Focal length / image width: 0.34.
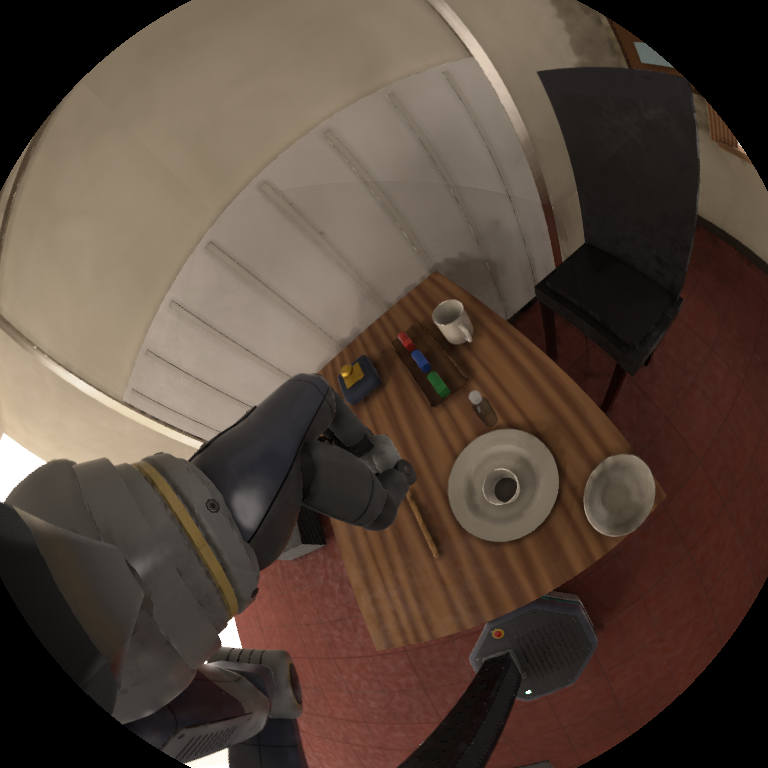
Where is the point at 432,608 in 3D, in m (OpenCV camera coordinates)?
(0.107, 0.495, 0.413)

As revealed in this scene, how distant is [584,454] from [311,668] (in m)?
2.266

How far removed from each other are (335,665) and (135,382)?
207.6 centimetres

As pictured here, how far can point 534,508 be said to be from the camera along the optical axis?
403 millimetres

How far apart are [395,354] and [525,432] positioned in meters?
0.481

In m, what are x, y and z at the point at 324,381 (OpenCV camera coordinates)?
(-0.032, -0.001, 0.137)

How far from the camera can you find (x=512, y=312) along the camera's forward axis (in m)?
1.321

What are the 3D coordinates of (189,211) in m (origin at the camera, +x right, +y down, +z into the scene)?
(-0.662, -0.587, 0.563)

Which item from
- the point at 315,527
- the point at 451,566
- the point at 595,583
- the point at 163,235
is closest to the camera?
the point at 451,566

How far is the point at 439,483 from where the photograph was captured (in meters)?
0.560

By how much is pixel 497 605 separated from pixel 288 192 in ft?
3.934

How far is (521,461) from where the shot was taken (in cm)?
47.1

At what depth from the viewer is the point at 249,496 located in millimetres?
63

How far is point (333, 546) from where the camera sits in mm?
1489

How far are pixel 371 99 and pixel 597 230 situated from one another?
0.983 meters

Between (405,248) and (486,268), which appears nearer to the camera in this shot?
(405,248)

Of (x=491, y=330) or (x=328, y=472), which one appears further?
(x=491, y=330)

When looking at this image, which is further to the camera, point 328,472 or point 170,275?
point 170,275

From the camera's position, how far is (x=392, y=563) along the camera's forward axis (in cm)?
52.0

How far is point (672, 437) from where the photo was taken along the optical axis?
652 mm

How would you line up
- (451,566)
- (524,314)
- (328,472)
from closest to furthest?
(328,472) < (451,566) < (524,314)

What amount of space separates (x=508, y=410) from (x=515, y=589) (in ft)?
1.297

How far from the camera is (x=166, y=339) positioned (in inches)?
29.52
